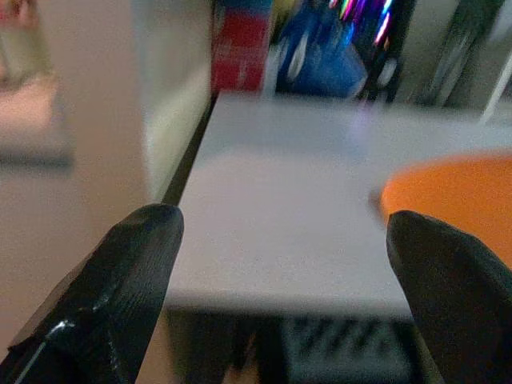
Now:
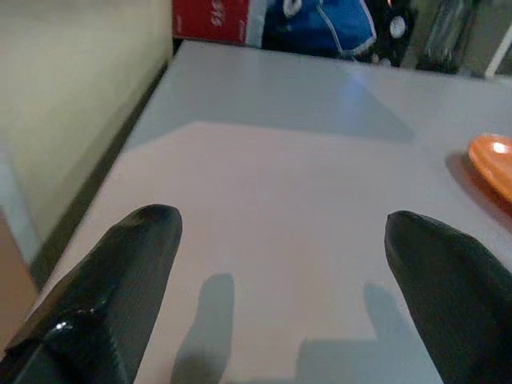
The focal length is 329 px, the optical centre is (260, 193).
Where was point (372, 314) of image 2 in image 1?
[317, 241]
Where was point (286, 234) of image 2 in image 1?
[280, 210]
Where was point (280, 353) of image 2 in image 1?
[273, 250]
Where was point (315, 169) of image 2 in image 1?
[301, 180]
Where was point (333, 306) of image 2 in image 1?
[299, 237]
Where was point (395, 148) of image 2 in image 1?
[356, 169]
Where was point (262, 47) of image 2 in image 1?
[275, 94]
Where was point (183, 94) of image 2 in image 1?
[221, 135]
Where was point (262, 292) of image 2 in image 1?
[266, 231]
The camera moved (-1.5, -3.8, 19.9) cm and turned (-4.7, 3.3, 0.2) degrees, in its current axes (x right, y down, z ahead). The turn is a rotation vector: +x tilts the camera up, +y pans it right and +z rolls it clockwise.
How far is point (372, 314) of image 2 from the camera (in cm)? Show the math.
Match in image 1: (317, 241)
Lens distortion: small
Corrected for the turn = (317, 241) rotated by (4.7, -3.3, -0.2) degrees = (297, 213)
Parallax in y = 213 - 314 = -101 px
Pixels from centre = 213 - 193 = 20 px
Depth = (focal length * move down - pixels from centre * move ahead) / parallax = (329 * (-3.8) - 20 * 19.9) / (-101) = (-1250.2 - 398) / (-101) = -1648.2 / (-101) = 16.3 cm
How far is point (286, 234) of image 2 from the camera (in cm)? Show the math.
Match in image 1: (280, 210)
Lens distortion: small
Corrected for the turn = (280, 210) rotated by (4.7, -3.3, -0.2) degrees = (261, 183)
Parallax in y = 183 - 234 = -51 px
Pixels from centre = 183 - 193 = -10 px
Depth = (focal length * move down - pixels from centre * move ahead) / parallax = (329 * (-3.8) - (-10) * 19.9) / (-51) = (-1250.2 - (-199)) / (-51) = -1051.2 / (-51) = 20.6 cm
